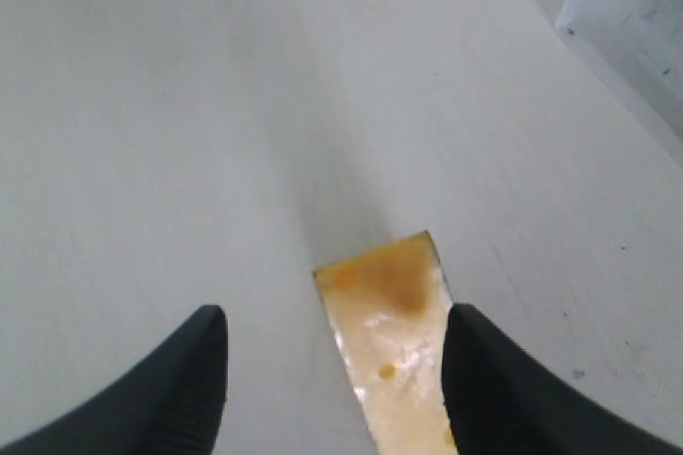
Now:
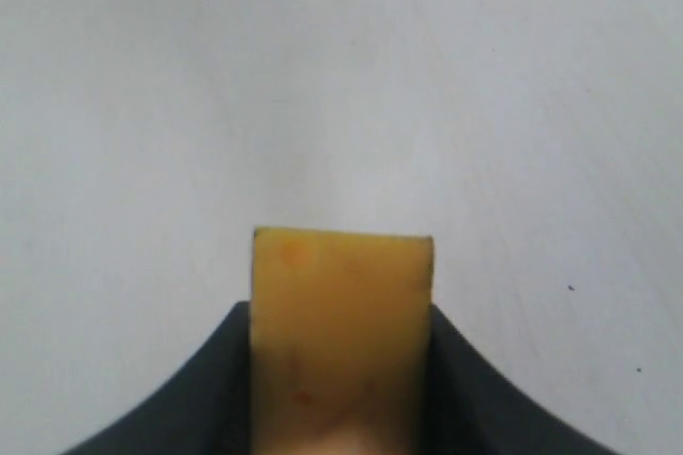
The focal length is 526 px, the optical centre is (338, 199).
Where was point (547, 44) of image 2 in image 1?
[402, 37]
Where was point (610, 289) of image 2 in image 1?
[447, 239]
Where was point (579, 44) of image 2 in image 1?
[429, 36]
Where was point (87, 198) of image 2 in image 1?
out of view
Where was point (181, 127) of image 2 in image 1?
[68, 122]
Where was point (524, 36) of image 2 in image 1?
[382, 31]
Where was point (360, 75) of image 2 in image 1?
[238, 69]
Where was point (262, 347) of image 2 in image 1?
moved
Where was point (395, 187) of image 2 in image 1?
[267, 165]
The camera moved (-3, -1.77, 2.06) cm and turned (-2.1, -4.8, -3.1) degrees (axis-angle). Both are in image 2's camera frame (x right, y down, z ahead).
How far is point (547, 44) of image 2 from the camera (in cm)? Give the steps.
Match in image 1: (402, 37)
Lens distortion: small
Corrected for the turn = (402, 37) rotated by (2.1, 4.8, 3.1) degrees = (458, 18)
Shift in x = 458 - 547 = -89 px
Pixels from centre = 458 - 338 = 120 px
Depth = (focal length * move right - pixels from centre * move ahead) / shift = (526 * (-3) - 120 * 2.06) / (-89) = (-1578 - 247.2) / (-89) = -1825.2 / (-89) = 20.5 cm
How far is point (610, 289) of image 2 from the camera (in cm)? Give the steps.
Match in image 1: (447, 239)
Lens distortion: small
Corrected for the turn = (447, 239) rotated by (2.1, 4.8, 3.1) degrees = (492, 227)
Shift in x = 492 - 610 = -118 px
Pixels from centre = 492 - 338 = 154 px
Depth = (focal length * move right - pixels from centre * move ahead) / shift = (526 * (-3) - 154 * 2.06) / (-118) = (-1578 - 317.24) / (-118) = -1895.24 / (-118) = 16.1 cm
